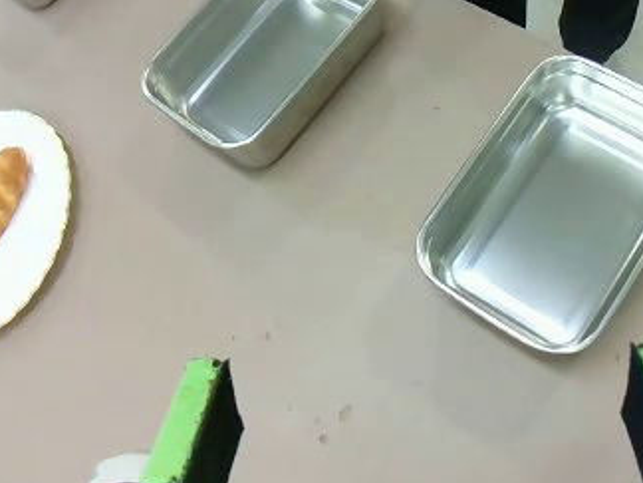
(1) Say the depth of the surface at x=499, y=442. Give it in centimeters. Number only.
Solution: 42.9
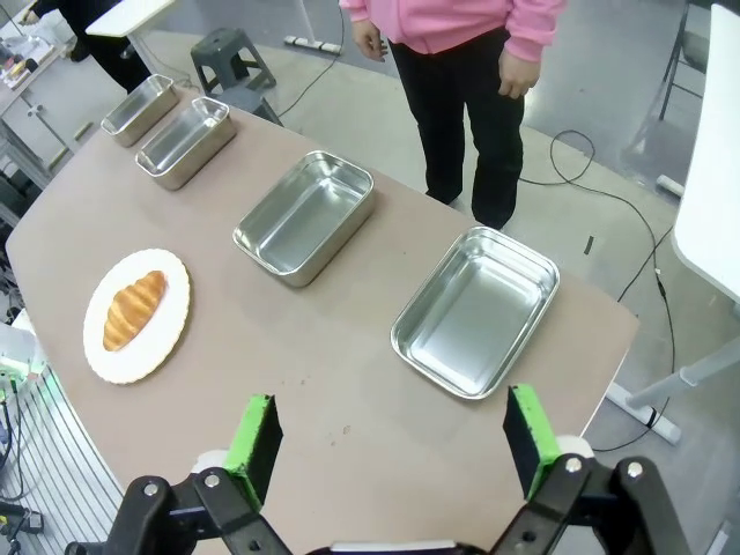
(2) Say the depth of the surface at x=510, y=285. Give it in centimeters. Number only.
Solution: 48.7
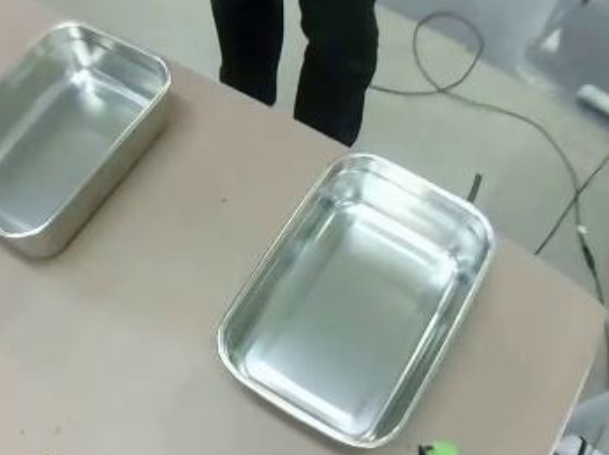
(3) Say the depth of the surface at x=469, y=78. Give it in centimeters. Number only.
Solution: 169.6
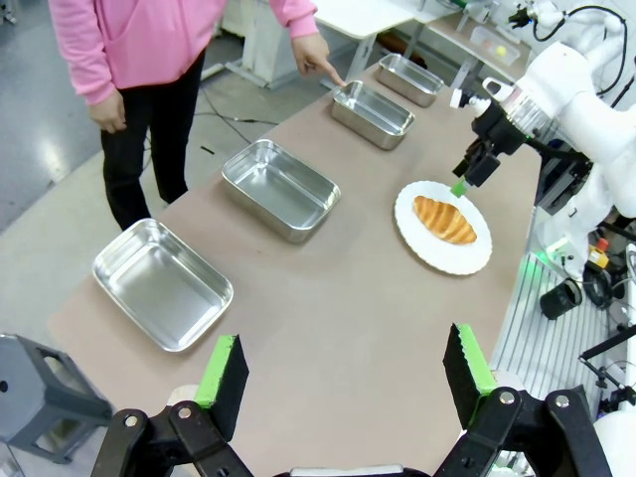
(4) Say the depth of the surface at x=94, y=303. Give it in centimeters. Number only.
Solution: 44.5
